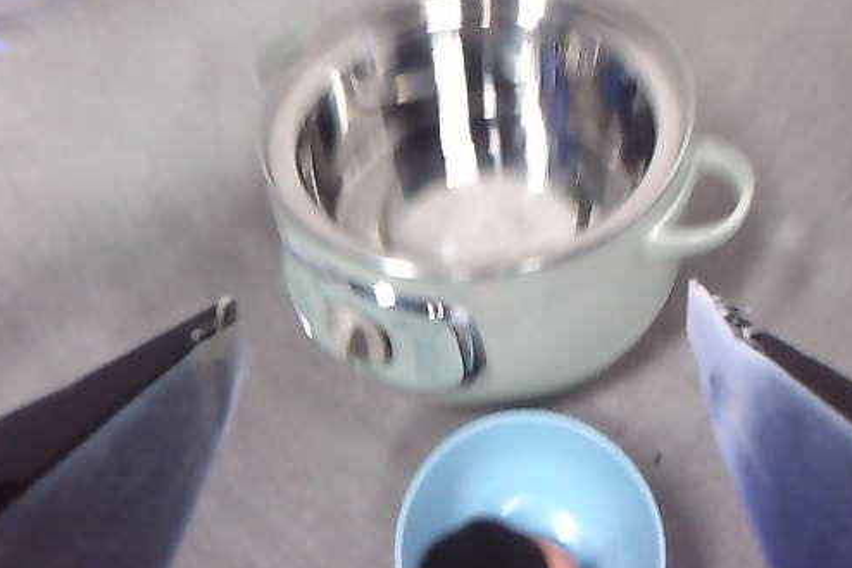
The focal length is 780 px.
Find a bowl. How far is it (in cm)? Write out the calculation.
Position in the image: (599, 501)
Edges: (404, 498), (654, 498)
Size in the image = 654 − 404 = 250 px
Physical size ≈ 11.7 cm
Distance from the camera = focal length × physical size / size in the image = 780 × 11.7 / 250 = 36.5 cm
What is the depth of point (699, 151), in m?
0.395
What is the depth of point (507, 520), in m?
0.392
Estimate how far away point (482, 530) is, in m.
0.386
